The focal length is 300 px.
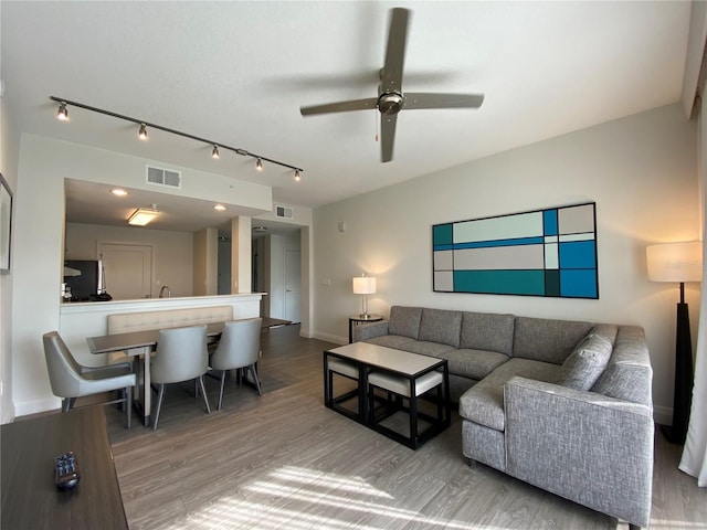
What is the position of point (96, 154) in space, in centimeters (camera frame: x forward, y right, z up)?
(314, -270, 117)

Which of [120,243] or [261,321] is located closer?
[261,321]

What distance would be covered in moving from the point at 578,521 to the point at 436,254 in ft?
9.46

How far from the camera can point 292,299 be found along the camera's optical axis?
310 inches

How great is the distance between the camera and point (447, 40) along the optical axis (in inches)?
70.5

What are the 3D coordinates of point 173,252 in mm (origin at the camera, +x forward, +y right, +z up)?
(6793, -4081, 289)

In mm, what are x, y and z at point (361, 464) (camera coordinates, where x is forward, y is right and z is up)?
(2100, 58, -1401)

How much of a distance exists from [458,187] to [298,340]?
13.3 feet

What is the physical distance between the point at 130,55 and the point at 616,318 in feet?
14.1

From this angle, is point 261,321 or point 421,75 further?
point 261,321

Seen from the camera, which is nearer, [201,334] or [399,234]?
[201,334]

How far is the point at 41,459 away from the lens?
0.94m

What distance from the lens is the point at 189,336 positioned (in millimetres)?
2719

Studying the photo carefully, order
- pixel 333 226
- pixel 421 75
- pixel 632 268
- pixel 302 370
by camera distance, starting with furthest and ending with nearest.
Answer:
pixel 333 226, pixel 302 370, pixel 632 268, pixel 421 75

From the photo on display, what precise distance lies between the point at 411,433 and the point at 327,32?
272 centimetres

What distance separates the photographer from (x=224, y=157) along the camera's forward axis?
342 centimetres

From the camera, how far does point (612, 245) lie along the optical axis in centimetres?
277

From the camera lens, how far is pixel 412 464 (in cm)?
209

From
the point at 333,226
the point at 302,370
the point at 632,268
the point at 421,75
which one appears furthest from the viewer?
the point at 333,226

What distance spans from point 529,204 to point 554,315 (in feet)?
3.95

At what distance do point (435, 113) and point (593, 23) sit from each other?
110 cm

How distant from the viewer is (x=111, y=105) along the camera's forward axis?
2.38 metres

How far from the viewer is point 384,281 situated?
4727 millimetres
